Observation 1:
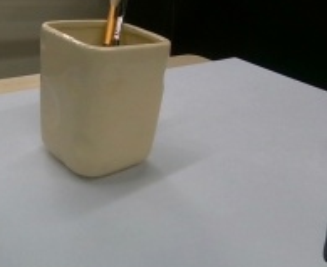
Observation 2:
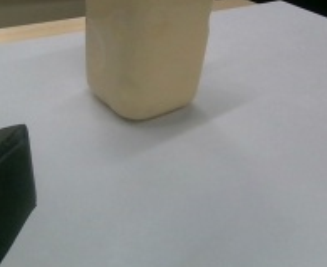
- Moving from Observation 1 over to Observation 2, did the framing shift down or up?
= down
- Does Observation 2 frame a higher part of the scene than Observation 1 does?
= no
